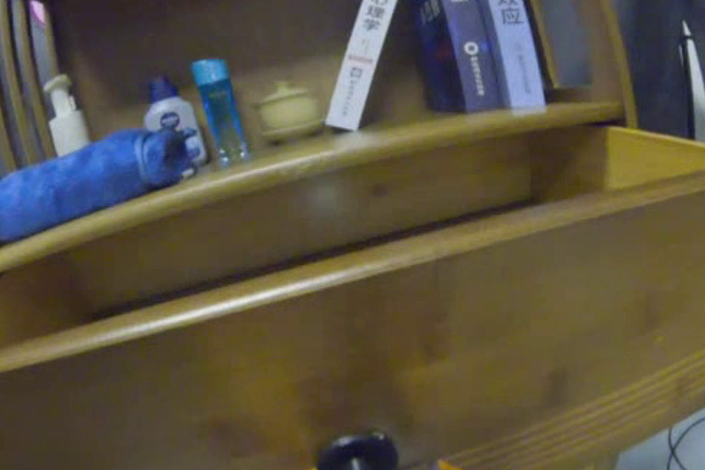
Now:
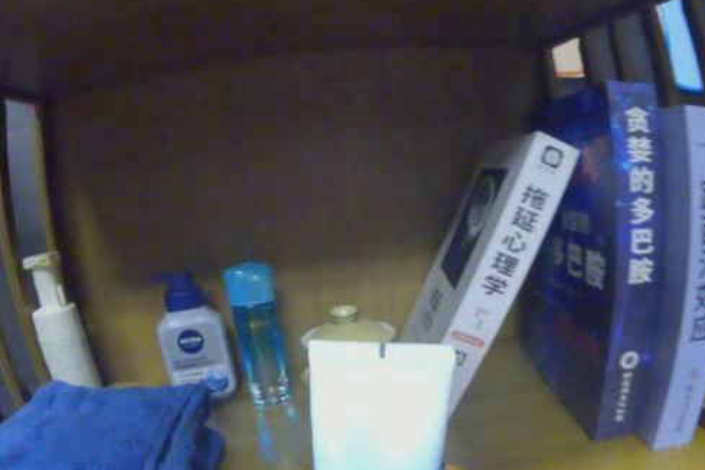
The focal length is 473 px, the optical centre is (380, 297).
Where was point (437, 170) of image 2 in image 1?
[340, 1]
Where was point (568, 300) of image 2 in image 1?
[431, 34]
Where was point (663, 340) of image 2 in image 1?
[491, 32]
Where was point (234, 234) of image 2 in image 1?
[198, 59]
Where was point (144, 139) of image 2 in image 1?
[128, 10]
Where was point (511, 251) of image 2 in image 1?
[378, 4]
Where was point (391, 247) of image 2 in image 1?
[315, 50]
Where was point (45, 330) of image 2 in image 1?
[59, 130]
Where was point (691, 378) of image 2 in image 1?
[518, 50]
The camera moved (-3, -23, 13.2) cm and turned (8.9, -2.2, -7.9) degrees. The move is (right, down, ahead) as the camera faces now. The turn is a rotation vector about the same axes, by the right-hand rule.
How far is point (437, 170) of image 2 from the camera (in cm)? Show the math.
Match in image 1: (340, 1)
Lens distortion: too large to triangulate
Estimated depth ≈ 44.7 cm
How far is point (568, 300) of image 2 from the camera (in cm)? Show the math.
Match in image 1: (431, 34)
Lens distortion: too large to triangulate
Estimated depth ≈ 33.3 cm
